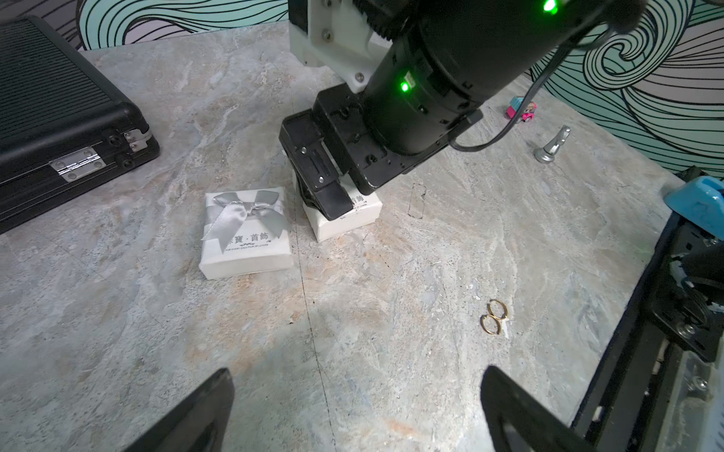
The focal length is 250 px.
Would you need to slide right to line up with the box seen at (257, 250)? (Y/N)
N.
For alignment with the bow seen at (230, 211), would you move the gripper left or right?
Relative to my fingers, the bow seen at (230, 211) is on my left.
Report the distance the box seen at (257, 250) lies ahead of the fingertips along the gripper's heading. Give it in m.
Ignoring sideways offset, the box seen at (257, 250) is ahead of the fingertips along the approach axis by 0.126 m.
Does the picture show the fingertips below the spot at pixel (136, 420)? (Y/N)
N.
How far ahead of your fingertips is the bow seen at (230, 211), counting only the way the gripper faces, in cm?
The along-axis distance from the fingertips to the bow seen at (230, 211) works out to 14.9 cm.
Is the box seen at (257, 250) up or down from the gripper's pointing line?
To aim directly at the box seen at (257, 250), the end effector must shift, in its own frame, down.
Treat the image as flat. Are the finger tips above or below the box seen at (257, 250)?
The finger tips appear below the box seen at (257, 250) in the image.
